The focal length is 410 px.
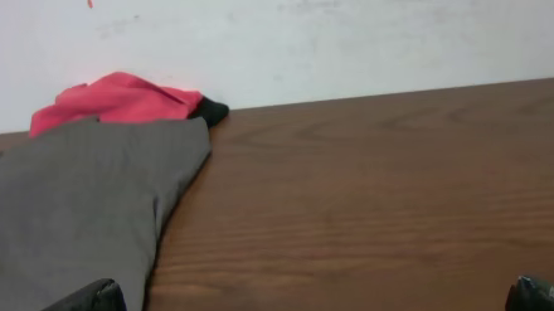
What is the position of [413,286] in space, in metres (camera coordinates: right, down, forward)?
(0.105, 0.101, 0.306)

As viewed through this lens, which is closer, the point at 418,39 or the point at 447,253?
the point at 447,253

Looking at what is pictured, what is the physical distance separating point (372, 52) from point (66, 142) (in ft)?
1.372

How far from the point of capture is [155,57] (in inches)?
22.69

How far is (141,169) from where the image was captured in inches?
17.77

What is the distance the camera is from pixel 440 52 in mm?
601

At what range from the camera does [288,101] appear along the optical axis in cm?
62.3

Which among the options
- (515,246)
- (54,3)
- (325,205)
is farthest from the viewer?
(54,3)

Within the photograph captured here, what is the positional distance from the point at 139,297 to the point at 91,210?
0.390ft

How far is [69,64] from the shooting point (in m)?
0.573

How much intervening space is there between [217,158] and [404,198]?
22.8cm

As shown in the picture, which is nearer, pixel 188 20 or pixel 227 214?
pixel 227 214

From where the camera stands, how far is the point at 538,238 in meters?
0.332

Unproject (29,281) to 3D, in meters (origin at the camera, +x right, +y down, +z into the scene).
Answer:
(-0.186, 0.095, 0.326)

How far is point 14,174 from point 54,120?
10.3cm

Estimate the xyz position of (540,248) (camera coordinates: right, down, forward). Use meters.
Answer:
(0.222, 0.079, 0.322)

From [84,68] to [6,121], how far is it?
140 millimetres

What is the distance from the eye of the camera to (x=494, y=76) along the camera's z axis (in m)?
0.627

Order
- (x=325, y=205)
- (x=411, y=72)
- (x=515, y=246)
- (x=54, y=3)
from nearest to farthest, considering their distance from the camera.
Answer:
(x=515, y=246) → (x=325, y=205) → (x=54, y=3) → (x=411, y=72)

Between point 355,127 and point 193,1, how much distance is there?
0.269m

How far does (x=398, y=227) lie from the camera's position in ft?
1.196

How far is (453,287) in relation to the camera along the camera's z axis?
0.300m

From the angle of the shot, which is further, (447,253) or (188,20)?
(188,20)
